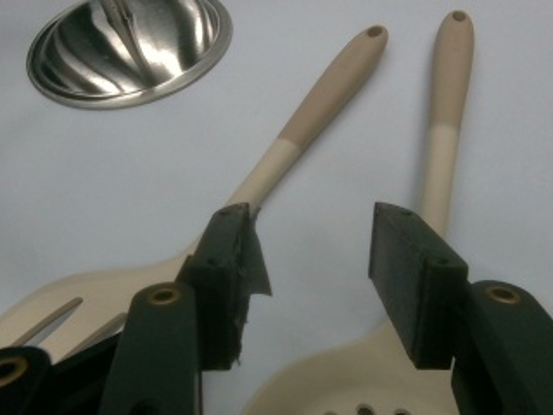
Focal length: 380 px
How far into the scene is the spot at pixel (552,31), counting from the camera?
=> Around 25.2 cm.
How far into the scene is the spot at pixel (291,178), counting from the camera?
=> Around 19.8 cm.
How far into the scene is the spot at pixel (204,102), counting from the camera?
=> Around 23.5 cm.
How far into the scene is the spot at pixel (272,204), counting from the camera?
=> Around 19.0 cm.
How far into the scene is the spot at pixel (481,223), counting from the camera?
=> Around 17.6 cm.
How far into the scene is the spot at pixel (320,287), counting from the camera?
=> Around 16.4 cm.
